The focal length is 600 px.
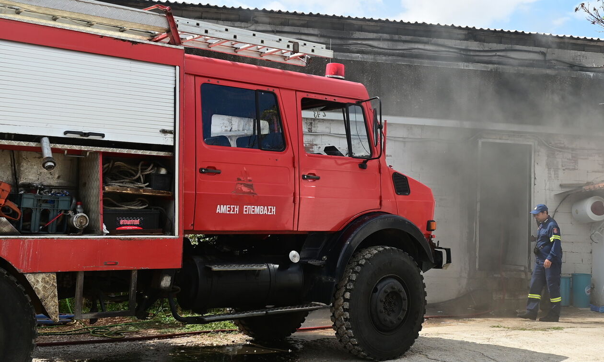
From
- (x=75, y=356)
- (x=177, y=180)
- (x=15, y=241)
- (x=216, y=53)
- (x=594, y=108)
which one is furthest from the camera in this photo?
(x=594, y=108)

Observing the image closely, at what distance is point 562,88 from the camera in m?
12.0

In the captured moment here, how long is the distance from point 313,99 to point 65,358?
360 cm

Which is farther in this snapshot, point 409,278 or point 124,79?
point 409,278

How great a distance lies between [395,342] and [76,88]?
153 inches

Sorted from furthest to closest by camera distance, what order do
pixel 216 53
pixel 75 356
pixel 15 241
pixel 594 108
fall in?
1. pixel 594 108
2. pixel 216 53
3. pixel 75 356
4. pixel 15 241

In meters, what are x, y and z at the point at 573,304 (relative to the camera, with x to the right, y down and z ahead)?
(5.04, 2.29, 11.06)

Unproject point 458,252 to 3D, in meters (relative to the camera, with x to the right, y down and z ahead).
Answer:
(2.89, 1.33, 11.04)

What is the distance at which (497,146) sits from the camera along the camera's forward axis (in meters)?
11.8

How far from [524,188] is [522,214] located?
514mm

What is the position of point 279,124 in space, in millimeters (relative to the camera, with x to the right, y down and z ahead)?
(-219, -555, 5848)

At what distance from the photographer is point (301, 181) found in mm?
5852

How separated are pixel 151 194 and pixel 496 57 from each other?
32.4 ft

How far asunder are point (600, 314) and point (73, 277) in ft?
29.9

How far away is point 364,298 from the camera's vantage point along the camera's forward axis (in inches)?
233

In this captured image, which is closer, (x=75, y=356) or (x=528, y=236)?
(x=75, y=356)

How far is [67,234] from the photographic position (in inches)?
180

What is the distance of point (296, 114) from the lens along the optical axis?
5980 millimetres

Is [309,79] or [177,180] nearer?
[177,180]

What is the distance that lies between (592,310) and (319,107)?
24.4ft

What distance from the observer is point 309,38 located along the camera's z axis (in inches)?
473

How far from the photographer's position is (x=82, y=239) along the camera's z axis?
174 inches

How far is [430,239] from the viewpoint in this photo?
6910mm
